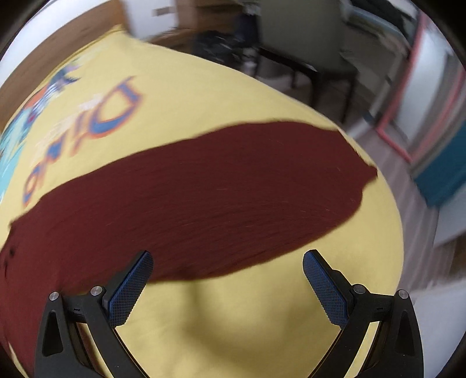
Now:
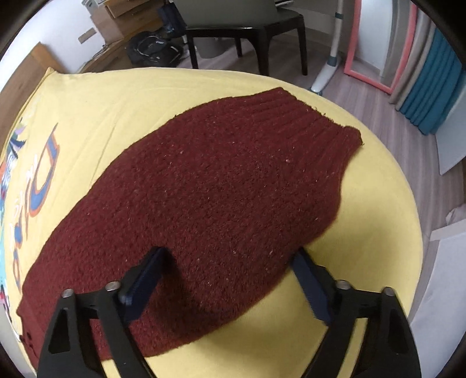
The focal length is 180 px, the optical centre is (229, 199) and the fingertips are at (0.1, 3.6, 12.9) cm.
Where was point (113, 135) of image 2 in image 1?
[215, 110]
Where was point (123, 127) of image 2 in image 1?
[225, 108]
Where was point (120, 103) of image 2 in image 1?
[219, 88]
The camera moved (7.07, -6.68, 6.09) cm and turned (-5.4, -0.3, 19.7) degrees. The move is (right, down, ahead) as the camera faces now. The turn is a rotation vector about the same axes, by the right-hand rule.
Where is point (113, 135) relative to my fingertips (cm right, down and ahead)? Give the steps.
In image 1: (215, 110)
Lens distortion: too large to triangulate
Depth by eye ≈ 17.3 cm
Right of the camera ≈ -13.9 cm
Down from the camera ≈ -7.6 cm
From the fingertips = (right, down, depth) - fingertips = (-13.9, -7.6, 17.3) - (0.1, 3.6, 12.9) = (-14.0, -11.2, 4.4) cm
Would closing now pinch that exact spot? no
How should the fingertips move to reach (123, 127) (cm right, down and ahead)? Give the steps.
In image 1: (225, 108)
Lens distortion: too large to triangulate
Depth by eye ≈ 17.4 cm
Right of the camera ≈ -12.5 cm
Down from the camera ≈ -8.5 cm
From the fingertips = (right, down, depth) - fingertips = (-12.5, -8.5, 17.4) - (0.1, 3.6, 12.9) = (-12.6, -12.1, 4.5) cm
Would closing now pinch that exact spot? no
